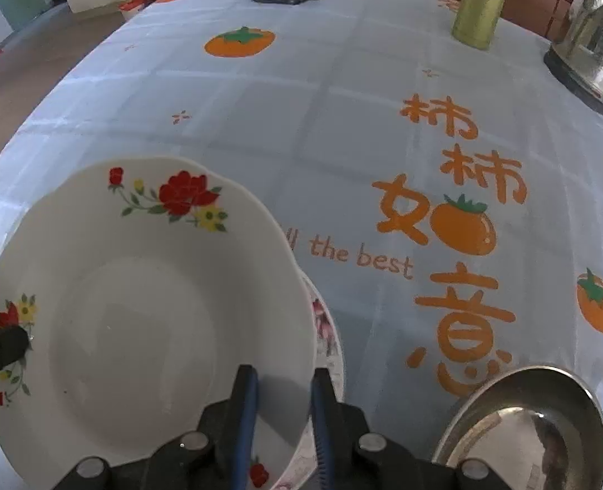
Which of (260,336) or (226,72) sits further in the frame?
(226,72)

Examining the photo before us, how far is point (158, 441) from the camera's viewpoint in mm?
125

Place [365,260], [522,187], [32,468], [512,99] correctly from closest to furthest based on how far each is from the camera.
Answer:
[32,468] → [365,260] → [522,187] → [512,99]

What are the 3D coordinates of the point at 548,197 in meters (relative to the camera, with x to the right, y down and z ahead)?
(0.236, -0.054, 0.261)

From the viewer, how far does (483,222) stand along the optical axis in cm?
24.6

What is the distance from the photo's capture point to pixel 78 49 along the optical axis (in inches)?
86.60

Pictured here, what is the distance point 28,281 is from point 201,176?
0.112 metres

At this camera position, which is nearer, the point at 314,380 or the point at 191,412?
the point at 314,380

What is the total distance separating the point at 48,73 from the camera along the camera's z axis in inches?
81.17

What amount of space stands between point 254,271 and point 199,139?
20.6 cm

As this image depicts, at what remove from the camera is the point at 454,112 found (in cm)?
31.0

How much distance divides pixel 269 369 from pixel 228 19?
50.4 cm

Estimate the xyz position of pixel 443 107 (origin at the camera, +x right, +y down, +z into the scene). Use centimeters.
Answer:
(14.8, -14.7, 31.4)

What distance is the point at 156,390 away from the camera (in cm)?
13.4

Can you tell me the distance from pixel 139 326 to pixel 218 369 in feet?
0.147

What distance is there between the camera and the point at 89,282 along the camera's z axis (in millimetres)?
152

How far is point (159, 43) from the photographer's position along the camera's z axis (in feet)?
1.327
